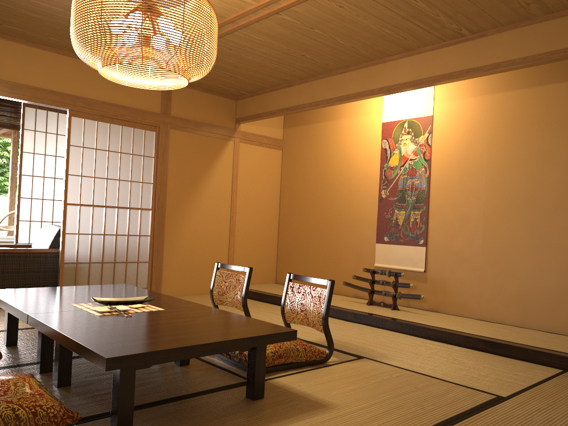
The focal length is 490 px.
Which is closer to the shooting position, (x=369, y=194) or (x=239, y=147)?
(x=369, y=194)

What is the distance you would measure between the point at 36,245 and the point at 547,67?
547 centimetres

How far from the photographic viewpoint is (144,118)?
541 cm

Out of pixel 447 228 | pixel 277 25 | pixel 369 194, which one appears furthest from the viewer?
pixel 369 194

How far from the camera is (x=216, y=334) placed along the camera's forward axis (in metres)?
2.32

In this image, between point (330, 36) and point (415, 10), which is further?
point (330, 36)

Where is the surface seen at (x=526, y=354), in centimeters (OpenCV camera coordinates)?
(175, 95, 355)

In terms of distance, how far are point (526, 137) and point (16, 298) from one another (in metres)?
4.26

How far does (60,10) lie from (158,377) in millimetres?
2987

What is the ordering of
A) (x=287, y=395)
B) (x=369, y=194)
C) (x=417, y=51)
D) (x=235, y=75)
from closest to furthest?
(x=287, y=395) < (x=417, y=51) < (x=235, y=75) < (x=369, y=194)

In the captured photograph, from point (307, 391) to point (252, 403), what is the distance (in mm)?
358

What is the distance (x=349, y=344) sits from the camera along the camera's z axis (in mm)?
3778

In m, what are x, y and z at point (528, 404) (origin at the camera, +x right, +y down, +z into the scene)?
(1.31, 0.97, 2.62)

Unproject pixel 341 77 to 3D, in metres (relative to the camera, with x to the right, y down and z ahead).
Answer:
(0.59, -1.47, 4.97)

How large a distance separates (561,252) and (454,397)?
219 centimetres

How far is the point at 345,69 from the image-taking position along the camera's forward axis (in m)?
4.94

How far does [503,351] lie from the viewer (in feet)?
12.0

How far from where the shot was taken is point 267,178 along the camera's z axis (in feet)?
21.9

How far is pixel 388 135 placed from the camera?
18.1 feet

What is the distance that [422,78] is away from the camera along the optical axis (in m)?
4.28

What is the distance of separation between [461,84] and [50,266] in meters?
4.60

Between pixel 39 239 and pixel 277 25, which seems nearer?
pixel 277 25

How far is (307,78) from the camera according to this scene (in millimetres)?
5335
